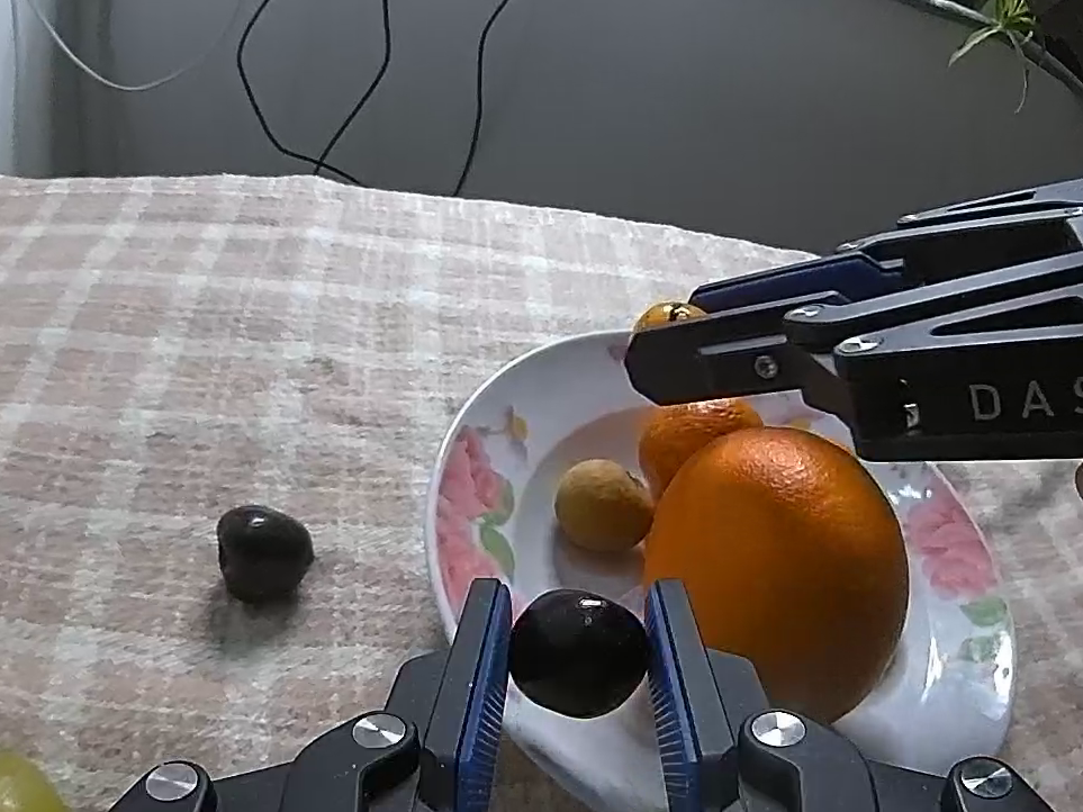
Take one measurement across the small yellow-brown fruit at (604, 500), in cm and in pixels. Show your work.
True span: about 2.7 cm
Edge pixels: (591, 556), (615, 461)
Span in the image = sqrt((615 - 591)^2 + (556 - 461)^2) = 98 px
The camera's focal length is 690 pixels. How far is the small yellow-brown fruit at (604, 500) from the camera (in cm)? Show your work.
Distance from the camera = focal length * true span / span in the image = 690 * 2.7 / 98 = 19.0 cm
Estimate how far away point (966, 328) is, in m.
0.090
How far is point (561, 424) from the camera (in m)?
0.209
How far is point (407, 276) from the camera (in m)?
0.279
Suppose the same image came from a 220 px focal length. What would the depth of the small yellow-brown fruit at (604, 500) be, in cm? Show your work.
Distance from the camera = focal length * true span / span in the image = 220 * 2.7 / 98 = 6.1 cm
